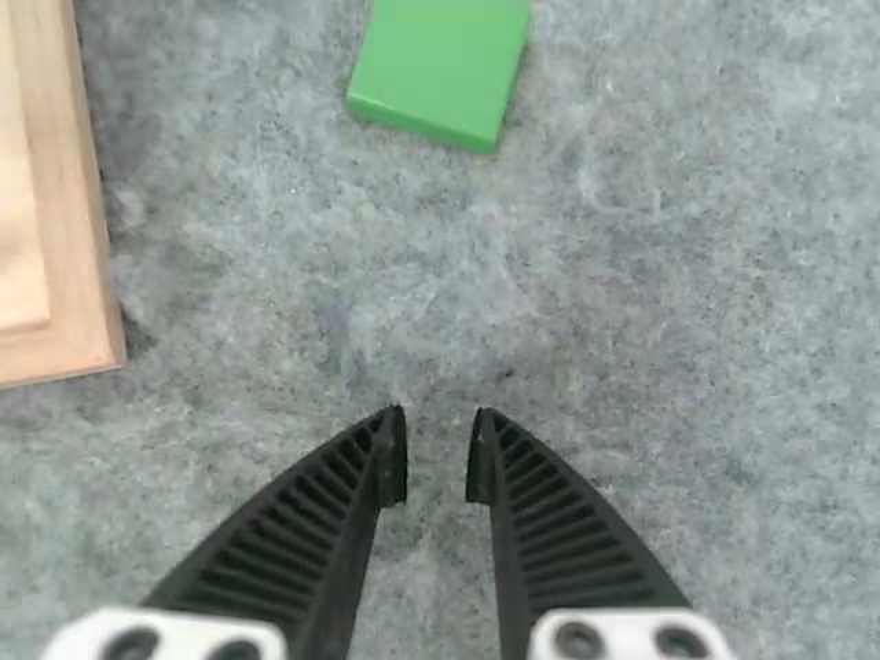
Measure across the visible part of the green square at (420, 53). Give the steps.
Physical size: about 3.6 cm
Opposite edges: (363, 36), (515, 81)
Apparent size = sqrt((515 - 363)^2 + (81 - 36)^2) = 159 px
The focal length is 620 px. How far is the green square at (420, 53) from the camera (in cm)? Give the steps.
Distance = focal length * physical size / apparent size = 620 * 3.6 / 159 = 14.0 cm
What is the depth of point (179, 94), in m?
0.14
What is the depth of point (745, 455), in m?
0.16
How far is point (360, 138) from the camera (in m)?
0.15
